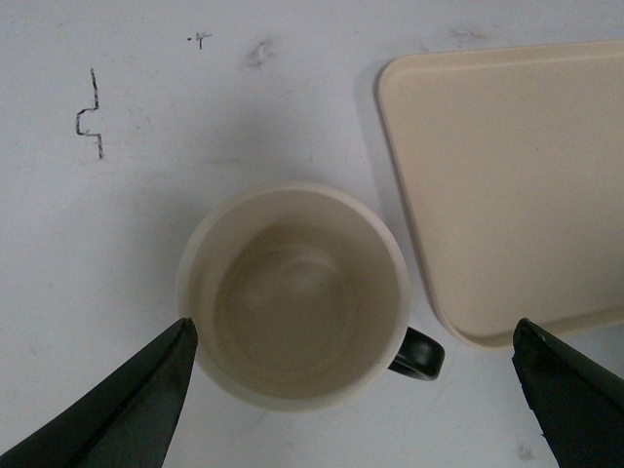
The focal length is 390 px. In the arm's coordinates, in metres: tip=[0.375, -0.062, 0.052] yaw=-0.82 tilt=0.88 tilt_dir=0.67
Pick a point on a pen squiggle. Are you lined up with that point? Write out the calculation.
Pen squiggle: pixel (77, 124)
Where the gripper would land, going straight down: (299, 355)
Error right in the image ≈ -0.153 m
Error up in the image ≈ 0.143 m
Image right, in the arm's axes = (cos(yaw), sin(yaw)) = (cos(-0.82), sin(-0.82)) = (0.682, -0.731)
Image up, in the arm's axes = (-sin(yaw), cos(yaw)) = (0.731, 0.682)
Move = error right × image right + error up × image up = -0.153 × (0.682, -0.731) + 0.143 × (0.731, 0.682) = (0.000, 0.209) m
Target = tip + move = (0.375, -0.062) + (0.000, 0.209) = (0.375, 0.147) m
Length of the move = √(0.000² + 0.209²) = 0.209 m
Lined up (within 0.02 m)? 0.209 ≥ 0.02, so no
